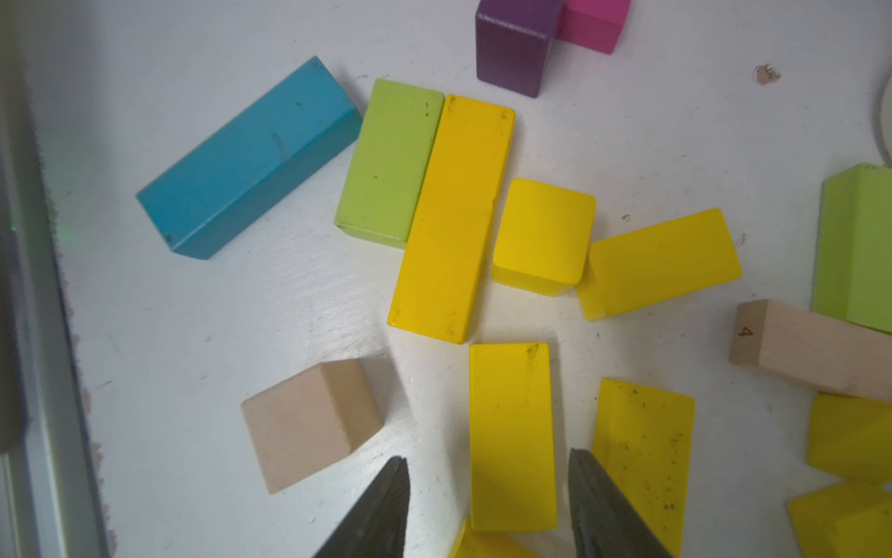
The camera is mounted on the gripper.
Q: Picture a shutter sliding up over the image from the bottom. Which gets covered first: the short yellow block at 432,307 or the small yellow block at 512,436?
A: The small yellow block
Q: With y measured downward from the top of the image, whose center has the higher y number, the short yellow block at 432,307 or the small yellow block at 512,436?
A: The small yellow block
